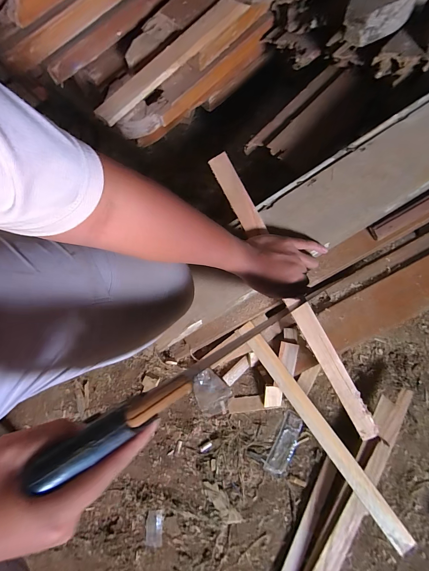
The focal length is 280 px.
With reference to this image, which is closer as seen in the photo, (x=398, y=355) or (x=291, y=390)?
(x=291, y=390)

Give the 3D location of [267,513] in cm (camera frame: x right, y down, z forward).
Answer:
(10.9, 47.3, 57.9)

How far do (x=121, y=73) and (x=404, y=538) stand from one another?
42.29 inches

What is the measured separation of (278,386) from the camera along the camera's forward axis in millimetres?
584

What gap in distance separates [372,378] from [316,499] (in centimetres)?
28.0

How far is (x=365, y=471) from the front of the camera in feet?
1.78

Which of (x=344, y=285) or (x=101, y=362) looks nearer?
(x=101, y=362)

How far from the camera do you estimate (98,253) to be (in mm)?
350

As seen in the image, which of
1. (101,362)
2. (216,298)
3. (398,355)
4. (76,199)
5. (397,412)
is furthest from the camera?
(398,355)

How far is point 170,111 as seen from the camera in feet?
1.91

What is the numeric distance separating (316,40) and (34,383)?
767 millimetres

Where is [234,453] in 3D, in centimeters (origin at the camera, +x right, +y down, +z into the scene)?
(4.4, 36.5, 60.7)

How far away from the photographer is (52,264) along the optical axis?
1.094ft

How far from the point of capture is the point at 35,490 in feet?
0.64

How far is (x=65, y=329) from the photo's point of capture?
340 mm

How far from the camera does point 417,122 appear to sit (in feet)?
1.49

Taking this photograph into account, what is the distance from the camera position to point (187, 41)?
1.693 ft

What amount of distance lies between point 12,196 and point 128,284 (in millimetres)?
168

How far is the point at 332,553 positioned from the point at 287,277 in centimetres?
53.5

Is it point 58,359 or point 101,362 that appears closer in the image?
point 58,359

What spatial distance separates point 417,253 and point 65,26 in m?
0.78

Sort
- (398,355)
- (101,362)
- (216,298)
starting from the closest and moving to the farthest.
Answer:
(101,362) < (216,298) < (398,355)

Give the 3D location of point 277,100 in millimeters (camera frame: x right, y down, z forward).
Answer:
(171, -501, 757)
